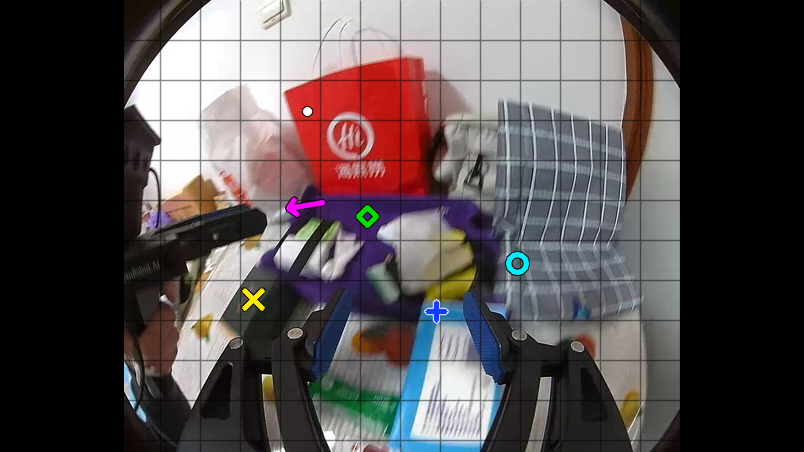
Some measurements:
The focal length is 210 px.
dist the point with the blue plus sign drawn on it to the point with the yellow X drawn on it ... 24.5 centimeters.
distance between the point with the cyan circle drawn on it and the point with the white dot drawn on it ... 41.2 centimeters.
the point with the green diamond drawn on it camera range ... 40.2 centimeters.
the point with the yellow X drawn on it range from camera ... 23.2 centimeters.
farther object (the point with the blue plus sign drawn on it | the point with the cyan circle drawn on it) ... The point with the cyan circle drawn on it.
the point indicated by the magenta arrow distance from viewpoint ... 41.5 centimeters.
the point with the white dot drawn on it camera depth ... 29.7 centimeters.
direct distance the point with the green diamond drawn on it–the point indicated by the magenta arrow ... 18.6 centimeters.
